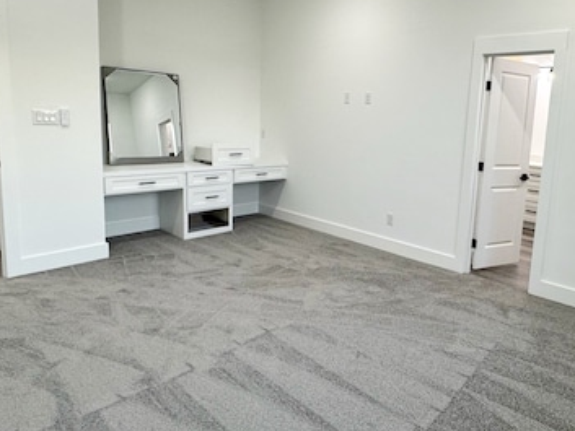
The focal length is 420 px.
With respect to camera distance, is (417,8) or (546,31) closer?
(546,31)

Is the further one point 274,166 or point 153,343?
point 274,166

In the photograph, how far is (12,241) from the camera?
12.9ft

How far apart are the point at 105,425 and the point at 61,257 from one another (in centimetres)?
233

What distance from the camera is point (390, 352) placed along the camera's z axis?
2.58 m

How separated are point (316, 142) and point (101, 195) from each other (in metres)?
2.25

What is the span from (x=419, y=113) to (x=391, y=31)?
0.89 meters

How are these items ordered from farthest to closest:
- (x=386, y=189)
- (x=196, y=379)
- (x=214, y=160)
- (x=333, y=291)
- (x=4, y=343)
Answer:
(x=214, y=160), (x=386, y=189), (x=333, y=291), (x=4, y=343), (x=196, y=379)

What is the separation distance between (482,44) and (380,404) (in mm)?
2912

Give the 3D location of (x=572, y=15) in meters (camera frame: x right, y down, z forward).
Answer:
(2.12, -1.50, 2.67)

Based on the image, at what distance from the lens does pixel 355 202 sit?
4710 mm

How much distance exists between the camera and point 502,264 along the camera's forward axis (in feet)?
12.8

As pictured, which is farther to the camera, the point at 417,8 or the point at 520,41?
the point at 417,8

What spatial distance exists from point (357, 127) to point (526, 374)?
3001mm

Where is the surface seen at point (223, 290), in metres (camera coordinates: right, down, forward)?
(-0.44, 0.56, 3.56)

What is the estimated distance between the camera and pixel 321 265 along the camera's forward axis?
4.05 m

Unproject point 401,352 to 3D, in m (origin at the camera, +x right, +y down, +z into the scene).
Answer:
(0.72, 0.83, 2.57)

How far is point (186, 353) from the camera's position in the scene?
8.83 feet

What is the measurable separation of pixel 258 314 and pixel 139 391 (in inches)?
36.5

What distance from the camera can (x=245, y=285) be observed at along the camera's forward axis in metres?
3.65

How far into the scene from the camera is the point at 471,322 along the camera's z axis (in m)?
2.87

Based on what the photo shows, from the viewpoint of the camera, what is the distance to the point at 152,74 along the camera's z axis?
16.3 ft

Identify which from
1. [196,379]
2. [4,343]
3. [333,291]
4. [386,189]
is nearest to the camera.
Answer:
[196,379]
